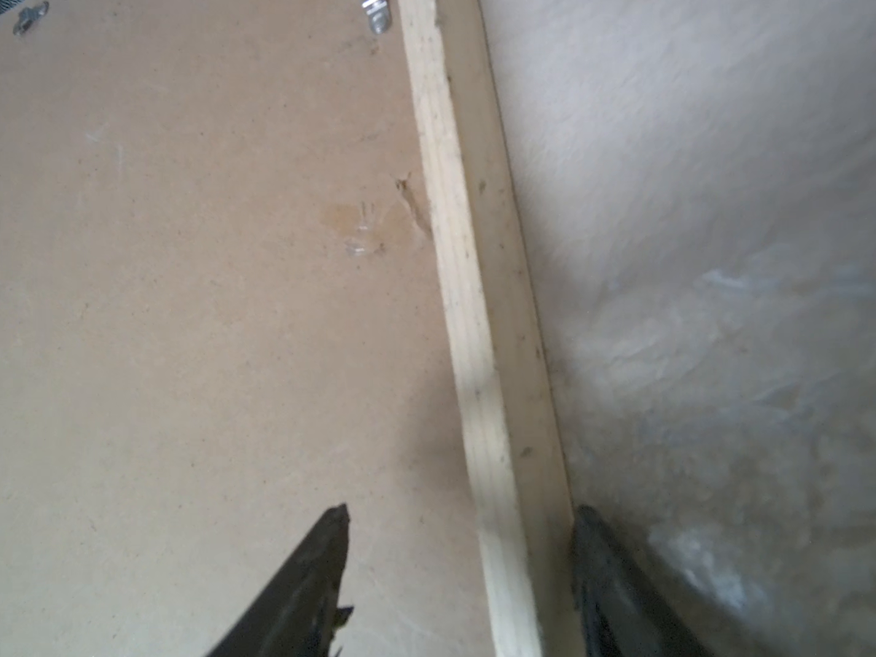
gripper-frame in-plane fingertip move to the metal clip at 376,8: 2.4cm to the left; 10.6cm up
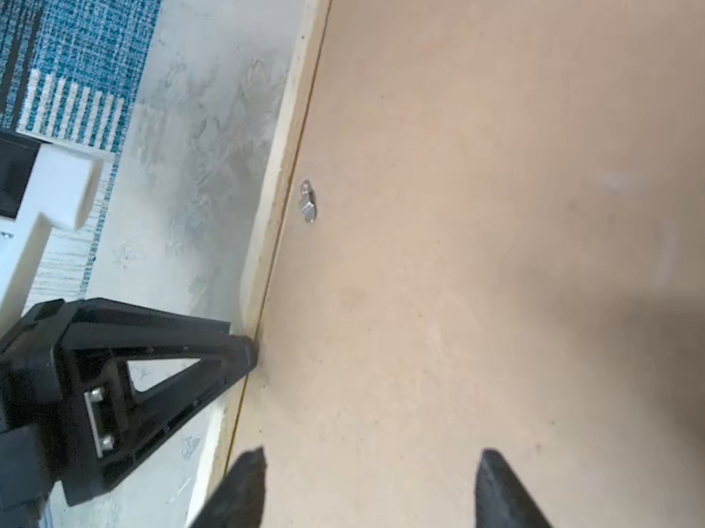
gripper-frame in-plane fingertip move to the brown fibreboard backing: 7.9cm to the right; 2.3cm up
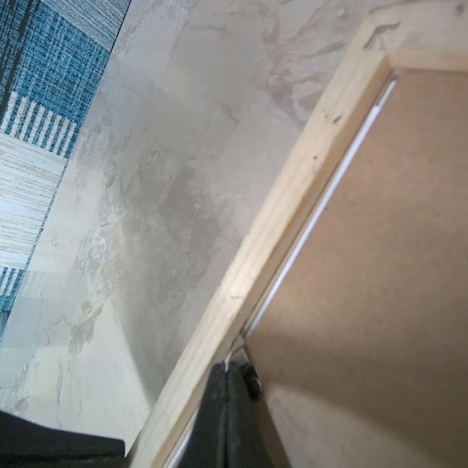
gripper-frame in-plane fingertip move to the brown backing board at 427,342: 5.2cm to the right; 3.4cm up
